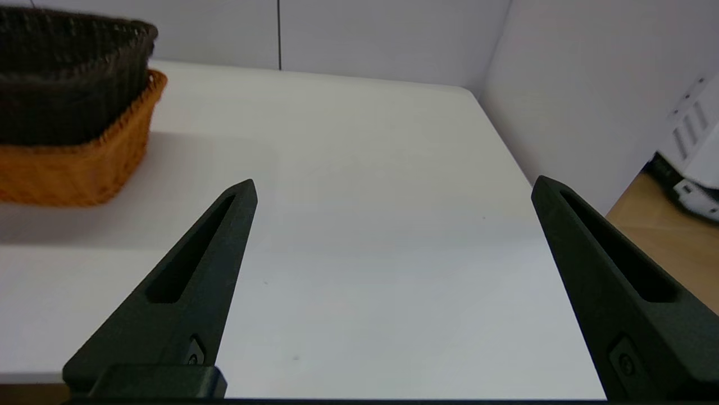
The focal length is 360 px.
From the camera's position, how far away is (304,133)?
54.1 centimetres

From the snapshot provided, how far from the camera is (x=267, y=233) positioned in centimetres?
37.4

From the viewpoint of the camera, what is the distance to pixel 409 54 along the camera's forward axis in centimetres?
70.8

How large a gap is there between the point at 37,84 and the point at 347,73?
53.2 centimetres

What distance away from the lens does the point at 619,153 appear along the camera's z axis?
1.299ft

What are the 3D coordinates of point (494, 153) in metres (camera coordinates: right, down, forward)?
(0.208, -0.080, 0.559)

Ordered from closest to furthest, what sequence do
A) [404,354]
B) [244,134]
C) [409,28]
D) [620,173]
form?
[404,354]
[620,173]
[244,134]
[409,28]

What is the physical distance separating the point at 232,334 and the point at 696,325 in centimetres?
28.2

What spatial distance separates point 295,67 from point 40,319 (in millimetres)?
580

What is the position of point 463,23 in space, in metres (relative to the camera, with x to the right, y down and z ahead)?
(0.194, -0.338, 0.675)

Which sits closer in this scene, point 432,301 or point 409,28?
point 432,301

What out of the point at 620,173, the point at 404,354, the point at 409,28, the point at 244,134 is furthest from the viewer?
the point at 409,28

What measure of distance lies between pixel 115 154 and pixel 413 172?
0.343m

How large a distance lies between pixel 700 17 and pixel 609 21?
11.2 cm

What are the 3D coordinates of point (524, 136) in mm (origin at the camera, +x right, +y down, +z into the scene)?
(268, -111, 588)

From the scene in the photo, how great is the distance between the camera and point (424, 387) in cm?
26.9

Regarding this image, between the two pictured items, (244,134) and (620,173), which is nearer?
(620,173)

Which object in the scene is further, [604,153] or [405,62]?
[405,62]

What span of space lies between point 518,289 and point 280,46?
596 mm

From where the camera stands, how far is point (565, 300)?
1.135ft

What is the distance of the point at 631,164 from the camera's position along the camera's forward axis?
0.381 m

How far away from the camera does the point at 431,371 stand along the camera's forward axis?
0.279m

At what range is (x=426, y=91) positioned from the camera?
2.360 feet
